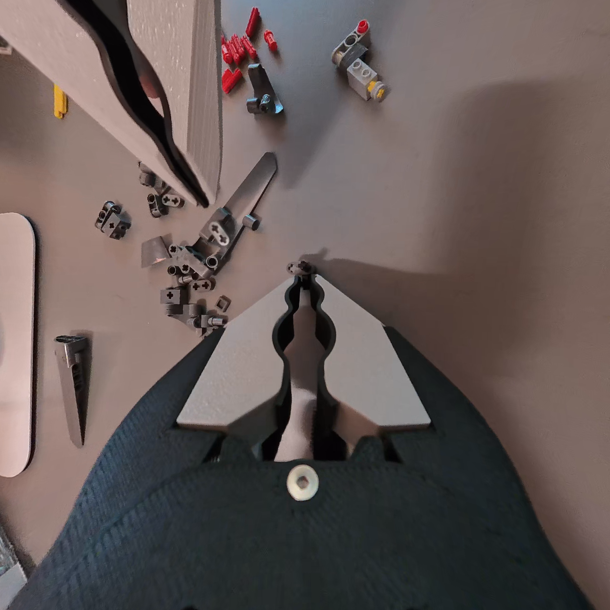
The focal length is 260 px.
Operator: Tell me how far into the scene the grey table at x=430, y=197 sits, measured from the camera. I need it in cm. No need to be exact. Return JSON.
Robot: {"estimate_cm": 14}
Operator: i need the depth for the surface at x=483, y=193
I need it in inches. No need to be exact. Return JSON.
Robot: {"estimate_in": 5}
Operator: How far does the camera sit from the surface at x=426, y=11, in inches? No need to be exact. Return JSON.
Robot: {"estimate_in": 5}
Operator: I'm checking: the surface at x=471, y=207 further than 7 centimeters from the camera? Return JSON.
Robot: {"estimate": true}
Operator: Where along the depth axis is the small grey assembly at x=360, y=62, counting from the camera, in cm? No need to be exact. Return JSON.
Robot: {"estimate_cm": 14}
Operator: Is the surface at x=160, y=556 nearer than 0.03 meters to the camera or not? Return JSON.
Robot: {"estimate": false}
